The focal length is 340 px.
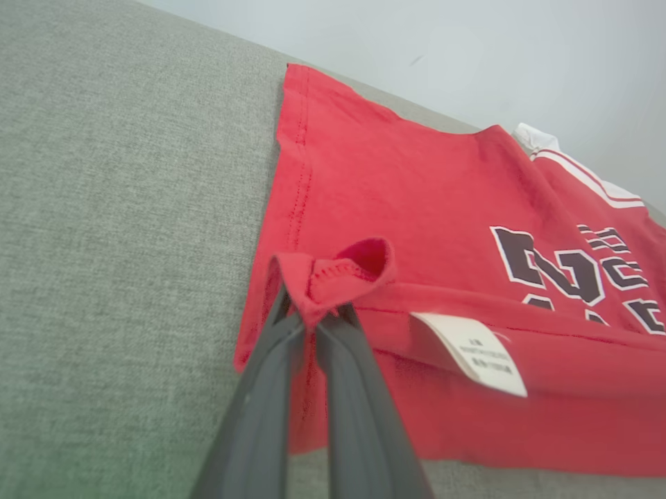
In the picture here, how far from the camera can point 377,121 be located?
263 mm

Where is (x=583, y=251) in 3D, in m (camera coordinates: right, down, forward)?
(0.187, 0.002, 0.261)

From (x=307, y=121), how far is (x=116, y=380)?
0.180 m

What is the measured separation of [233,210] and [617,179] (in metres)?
0.837

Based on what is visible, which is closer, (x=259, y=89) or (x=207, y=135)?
(x=207, y=135)

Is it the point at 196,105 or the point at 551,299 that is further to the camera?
the point at 551,299

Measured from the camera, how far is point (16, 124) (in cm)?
12.8

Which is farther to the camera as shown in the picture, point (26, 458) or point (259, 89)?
point (259, 89)

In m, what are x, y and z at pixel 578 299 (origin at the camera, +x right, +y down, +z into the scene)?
(0.159, 0.033, 0.225)

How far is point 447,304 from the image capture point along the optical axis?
13.3cm

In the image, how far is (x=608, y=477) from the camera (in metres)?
0.163

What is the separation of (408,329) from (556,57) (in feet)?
1.898

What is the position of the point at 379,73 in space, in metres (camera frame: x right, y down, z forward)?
(0.066, -0.252, 0.495)

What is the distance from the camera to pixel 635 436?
17.4 centimetres

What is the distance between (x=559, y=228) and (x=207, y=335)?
0.869 ft

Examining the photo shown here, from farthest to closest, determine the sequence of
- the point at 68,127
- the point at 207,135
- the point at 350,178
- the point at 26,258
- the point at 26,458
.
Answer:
the point at 350,178
the point at 207,135
the point at 68,127
the point at 26,258
the point at 26,458

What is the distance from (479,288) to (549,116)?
1.773 ft

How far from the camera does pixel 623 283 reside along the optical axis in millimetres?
254

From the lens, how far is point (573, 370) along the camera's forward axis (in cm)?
14.6

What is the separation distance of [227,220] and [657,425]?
0.817ft

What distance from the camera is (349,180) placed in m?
0.200

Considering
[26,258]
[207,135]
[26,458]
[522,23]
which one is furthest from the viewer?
[522,23]

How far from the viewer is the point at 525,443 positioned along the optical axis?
14.6 centimetres
